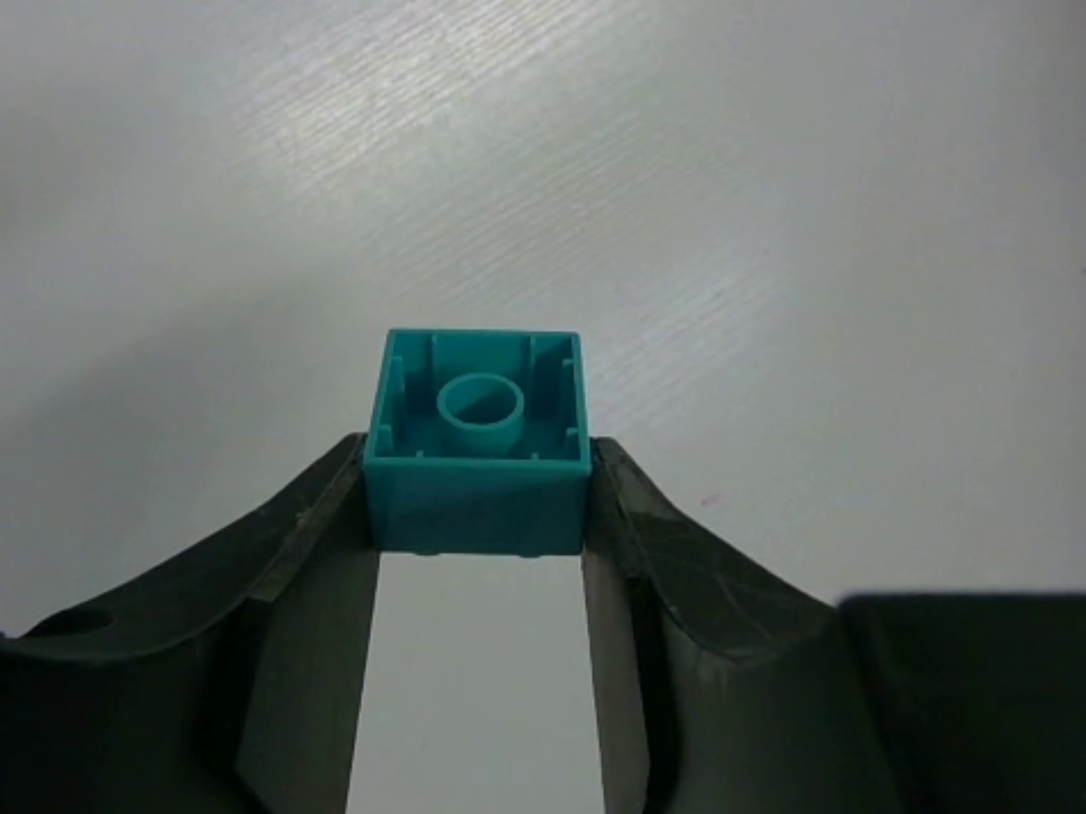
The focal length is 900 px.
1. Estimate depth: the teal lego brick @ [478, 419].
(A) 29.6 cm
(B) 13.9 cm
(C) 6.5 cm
(B)
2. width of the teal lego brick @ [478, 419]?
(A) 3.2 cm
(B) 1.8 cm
(A)
